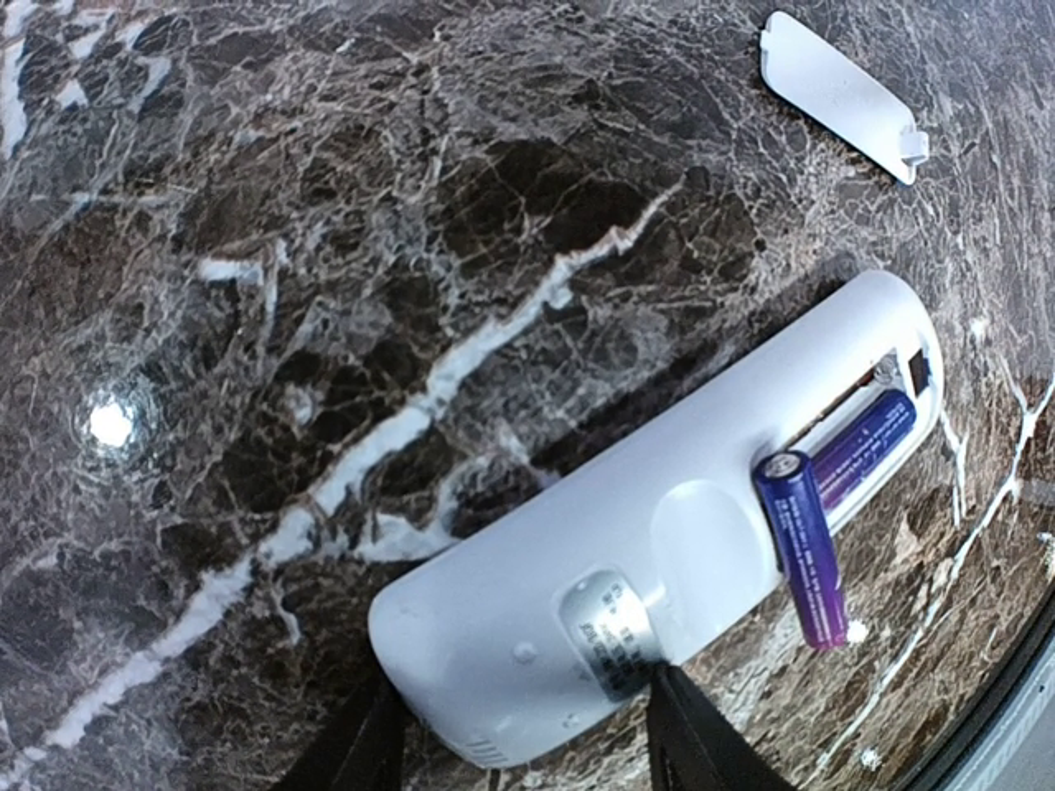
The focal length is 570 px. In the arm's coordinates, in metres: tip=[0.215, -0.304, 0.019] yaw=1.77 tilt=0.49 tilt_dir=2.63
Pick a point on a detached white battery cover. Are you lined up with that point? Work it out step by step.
Detached white battery cover: at (808, 73)
Spot straight below the gripper: (527, 697)
Error right in the picture: about 0.081 m
Error up in the picture: about 0.134 m
Picture right, in the arm's axes = (cos(yaw), sin(yaw)) = (cos(1.77), sin(1.77)) = (-0.198, 0.980)
Picture up, in the arm's axes = (-sin(yaw), cos(yaw)) = (-0.980, -0.198)
Move = error right * picture right + error up * picture up = 0.081 * (-0.198, 0.980) + 0.134 * (-0.980, -0.198) = (-0.147, 0.053) m
Goal = tip + move = (0.215, -0.304) + (-0.147, 0.053) = (0.068, -0.251) m
Distance to move = sqrt((-0.147)^2 + 0.053^2) = 0.156 m
Lined up (within 0.02 m)? 0.156 >= 0.02, so no
